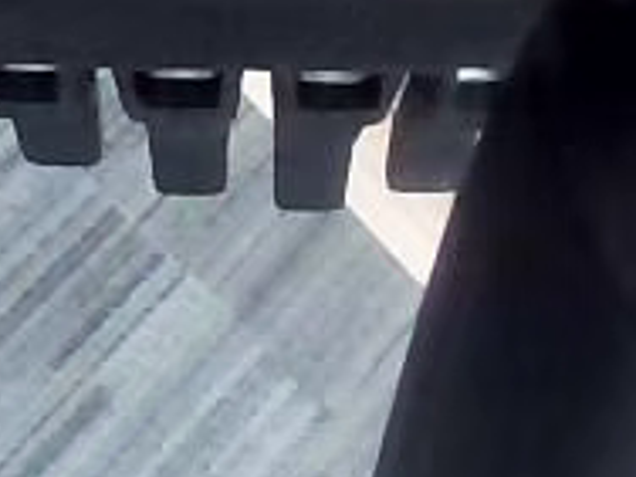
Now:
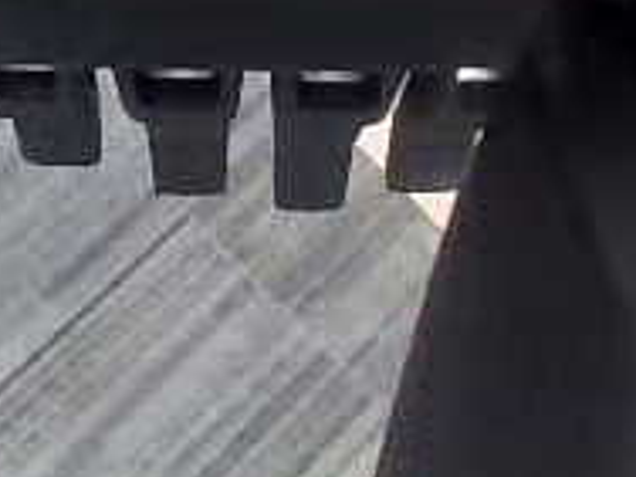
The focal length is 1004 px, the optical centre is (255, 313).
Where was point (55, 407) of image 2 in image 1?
out of view
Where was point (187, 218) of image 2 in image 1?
out of view
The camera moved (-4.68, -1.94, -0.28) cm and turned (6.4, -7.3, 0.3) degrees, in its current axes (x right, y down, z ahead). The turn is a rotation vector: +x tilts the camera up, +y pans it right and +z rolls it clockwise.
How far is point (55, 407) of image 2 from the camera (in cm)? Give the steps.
Match in image 1: out of view, so can't triangulate
Estimated depth ≈ 58.1 cm
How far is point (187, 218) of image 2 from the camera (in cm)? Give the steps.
Match in image 1: out of view, so can't triangulate
Estimated depth ≈ 62.2 cm
